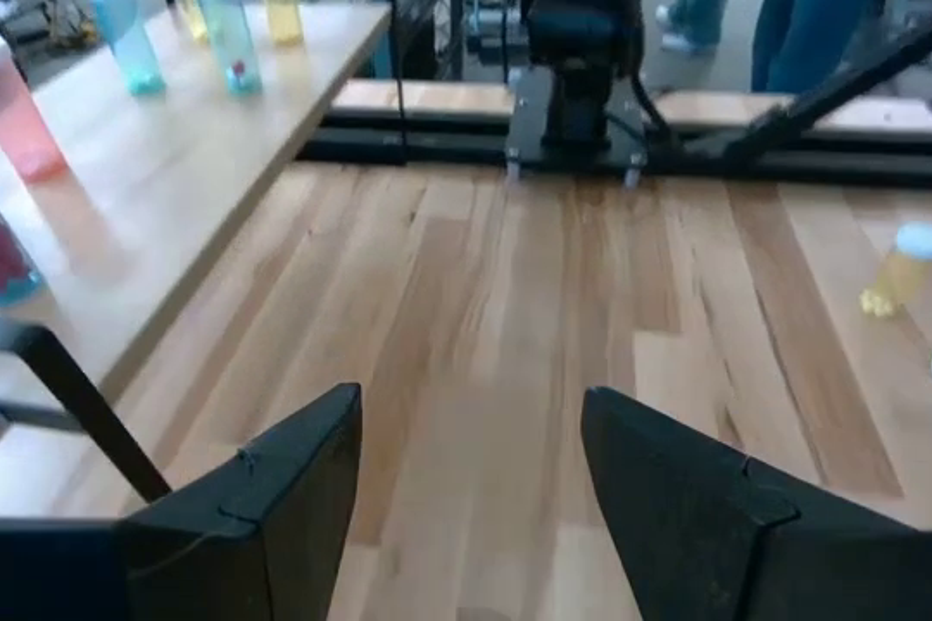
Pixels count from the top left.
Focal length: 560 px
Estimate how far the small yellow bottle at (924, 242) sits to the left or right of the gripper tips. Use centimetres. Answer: 28.6 cm right
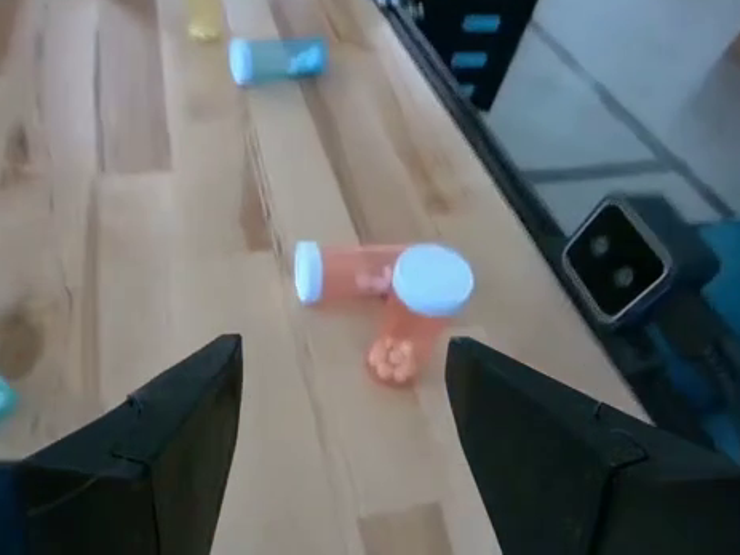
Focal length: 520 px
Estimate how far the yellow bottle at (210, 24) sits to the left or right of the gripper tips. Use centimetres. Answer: 8.4 cm left
